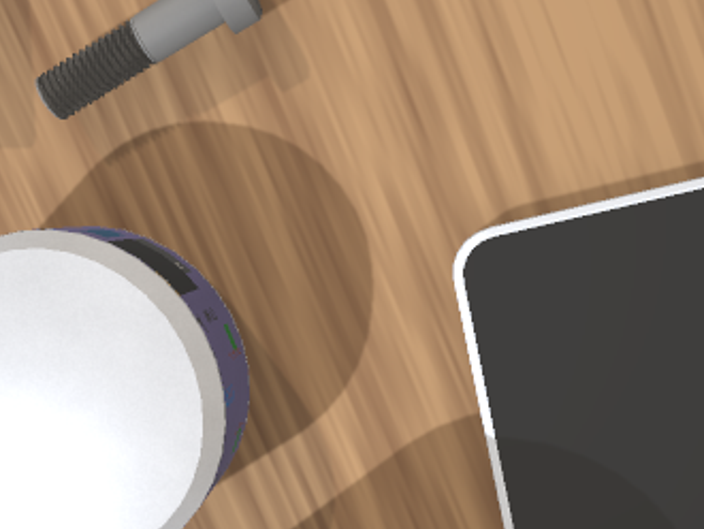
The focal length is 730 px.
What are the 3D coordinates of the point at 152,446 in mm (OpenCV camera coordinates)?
(-46, 42, 161)

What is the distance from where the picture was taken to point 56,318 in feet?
0.53

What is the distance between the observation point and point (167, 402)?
0.524 feet

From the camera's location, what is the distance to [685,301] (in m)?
0.18

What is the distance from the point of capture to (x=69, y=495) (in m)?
0.16

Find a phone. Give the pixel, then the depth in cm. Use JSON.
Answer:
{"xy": [673, 489], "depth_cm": 17.9}

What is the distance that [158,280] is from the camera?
0.16 meters

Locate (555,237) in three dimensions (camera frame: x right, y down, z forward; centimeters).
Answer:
(4.6, -0.5, 17.7)

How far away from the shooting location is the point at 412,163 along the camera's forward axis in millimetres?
186

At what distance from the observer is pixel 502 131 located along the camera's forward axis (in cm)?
18.4

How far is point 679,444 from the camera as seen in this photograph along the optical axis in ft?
0.58

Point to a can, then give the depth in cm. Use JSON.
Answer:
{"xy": [73, 393], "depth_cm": 16.1}

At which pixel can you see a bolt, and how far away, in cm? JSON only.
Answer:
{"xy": [154, 33], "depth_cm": 17.4}
